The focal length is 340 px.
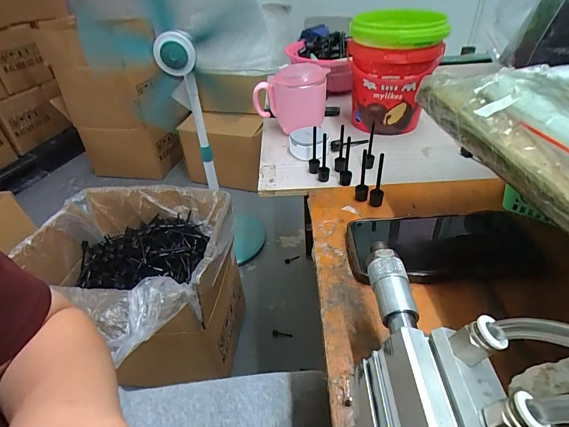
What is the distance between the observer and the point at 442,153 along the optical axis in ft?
1.566

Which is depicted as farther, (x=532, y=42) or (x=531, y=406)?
(x=532, y=42)

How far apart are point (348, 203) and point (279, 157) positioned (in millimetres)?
142

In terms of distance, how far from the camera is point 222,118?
5.132 ft

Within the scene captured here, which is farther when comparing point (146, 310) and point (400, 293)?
point (146, 310)

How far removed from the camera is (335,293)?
0.295 m

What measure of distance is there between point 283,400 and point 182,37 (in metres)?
0.843

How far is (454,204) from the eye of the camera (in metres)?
0.380

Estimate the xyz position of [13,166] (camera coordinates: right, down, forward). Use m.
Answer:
(-1.580, -0.271, 1.963)

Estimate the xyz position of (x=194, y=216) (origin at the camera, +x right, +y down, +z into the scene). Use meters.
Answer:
(-0.249, 0.007, 0.933)

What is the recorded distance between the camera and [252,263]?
1280mm

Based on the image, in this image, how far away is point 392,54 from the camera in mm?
438

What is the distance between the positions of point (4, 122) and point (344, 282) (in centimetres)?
223.1

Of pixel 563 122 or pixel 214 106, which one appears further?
pixel 214 106

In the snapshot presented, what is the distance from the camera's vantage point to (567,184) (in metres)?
0.172

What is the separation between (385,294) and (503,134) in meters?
0.130

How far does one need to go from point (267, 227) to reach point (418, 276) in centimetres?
112.6

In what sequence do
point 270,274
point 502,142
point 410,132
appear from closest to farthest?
point 502,142
point 410,132
point 270,274

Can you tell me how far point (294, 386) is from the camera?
0.413 m

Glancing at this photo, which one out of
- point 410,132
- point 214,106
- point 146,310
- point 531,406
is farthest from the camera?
point 214,106

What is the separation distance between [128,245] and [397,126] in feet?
2.289

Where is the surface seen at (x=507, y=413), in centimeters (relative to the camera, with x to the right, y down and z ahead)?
(8.1, 7.3, 12.3)

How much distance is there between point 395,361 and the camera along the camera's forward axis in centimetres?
15.7
